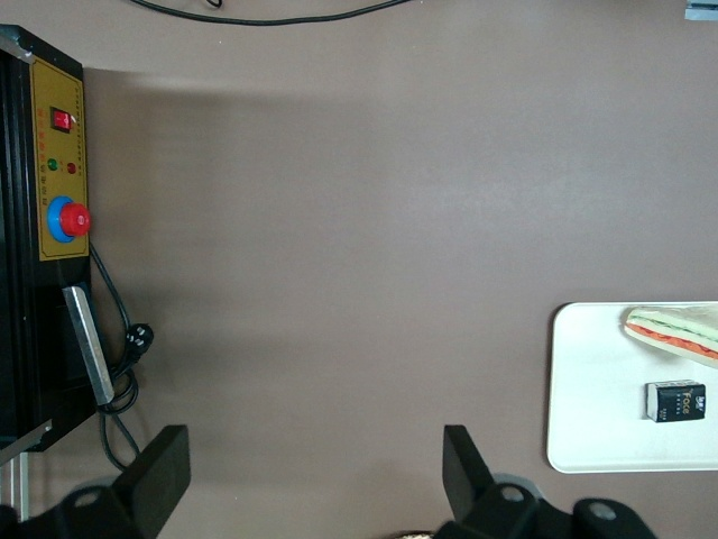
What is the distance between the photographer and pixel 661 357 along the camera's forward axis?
62.3 centimetres

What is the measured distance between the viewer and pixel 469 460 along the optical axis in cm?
11.3

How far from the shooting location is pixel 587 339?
61.7 cm

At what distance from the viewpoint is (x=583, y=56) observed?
578 millimetres

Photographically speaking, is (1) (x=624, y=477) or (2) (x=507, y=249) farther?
(1) (x=624, y=477)

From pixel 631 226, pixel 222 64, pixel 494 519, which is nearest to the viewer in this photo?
pixel 494 519

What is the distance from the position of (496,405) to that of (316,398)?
25.9 centimetres

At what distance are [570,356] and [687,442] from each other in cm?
22.7

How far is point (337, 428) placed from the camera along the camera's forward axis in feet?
2.035

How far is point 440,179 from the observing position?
0.585m

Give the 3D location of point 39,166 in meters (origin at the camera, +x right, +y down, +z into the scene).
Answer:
(-0.340, -0.115, 0.456)

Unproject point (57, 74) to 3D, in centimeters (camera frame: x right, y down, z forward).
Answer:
(-33.6, -22.2, 47.8)

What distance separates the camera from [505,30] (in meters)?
0.570

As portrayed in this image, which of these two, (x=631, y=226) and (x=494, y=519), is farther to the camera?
(x=631, y=226)

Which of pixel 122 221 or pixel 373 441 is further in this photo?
pixel 373 441

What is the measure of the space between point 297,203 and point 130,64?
0.272 meters

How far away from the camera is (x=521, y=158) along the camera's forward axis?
1.929 feet

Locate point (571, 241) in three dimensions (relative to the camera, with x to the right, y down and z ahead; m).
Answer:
(0.292, -0.046, 0.604)

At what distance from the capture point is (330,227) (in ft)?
1.925

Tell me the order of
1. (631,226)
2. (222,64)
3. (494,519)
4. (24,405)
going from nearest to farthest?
(494,519), (24,405), (222,64), (631,226)

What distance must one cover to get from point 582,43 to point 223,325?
2.012 feet

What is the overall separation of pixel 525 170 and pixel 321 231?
0.950ft

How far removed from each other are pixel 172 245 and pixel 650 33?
2.291 feet
